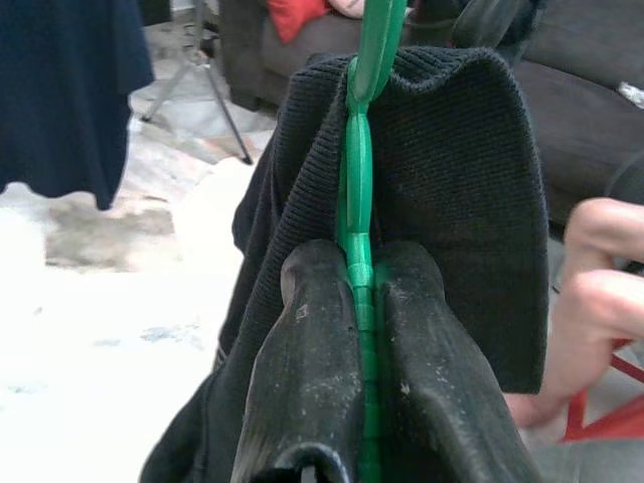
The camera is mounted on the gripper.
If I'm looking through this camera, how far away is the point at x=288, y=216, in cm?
9.9
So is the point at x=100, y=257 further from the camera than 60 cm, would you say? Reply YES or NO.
YES.
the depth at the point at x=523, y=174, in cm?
8.8
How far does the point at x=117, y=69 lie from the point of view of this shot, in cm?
77.0
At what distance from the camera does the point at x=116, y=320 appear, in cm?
87.8
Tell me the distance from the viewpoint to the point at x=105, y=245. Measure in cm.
101.7
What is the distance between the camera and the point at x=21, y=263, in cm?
93.2
